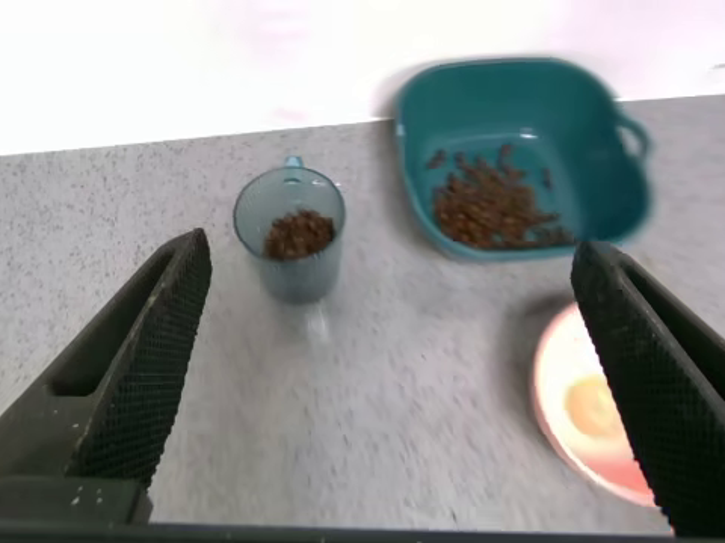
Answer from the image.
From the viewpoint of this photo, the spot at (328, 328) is 44 cm away.
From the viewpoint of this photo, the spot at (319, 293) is 43 cm away.
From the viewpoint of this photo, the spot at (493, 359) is 43 cm away.
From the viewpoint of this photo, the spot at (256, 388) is 42 cm away.
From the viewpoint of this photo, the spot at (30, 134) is 50 cm away.
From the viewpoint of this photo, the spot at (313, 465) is 39 cm away.
